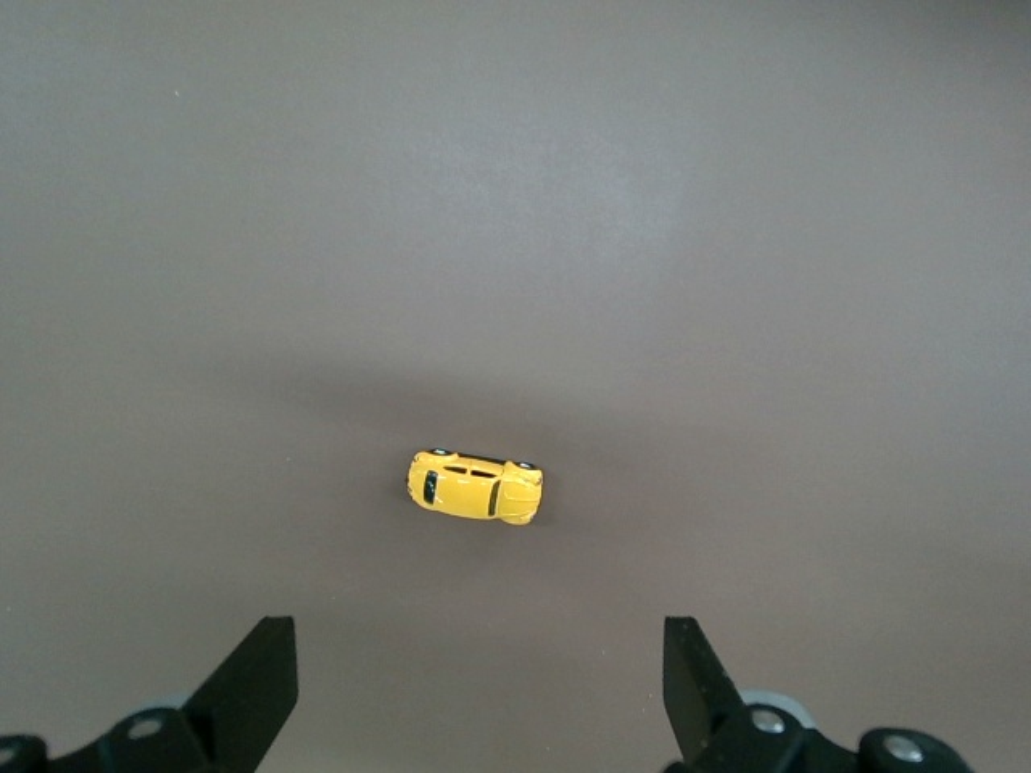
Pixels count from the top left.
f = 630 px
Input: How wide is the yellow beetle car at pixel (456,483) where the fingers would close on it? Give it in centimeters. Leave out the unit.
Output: 4.9
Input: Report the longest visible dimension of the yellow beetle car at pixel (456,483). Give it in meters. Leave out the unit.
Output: 0.104
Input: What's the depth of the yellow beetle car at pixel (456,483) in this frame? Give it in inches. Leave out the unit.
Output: 18.6
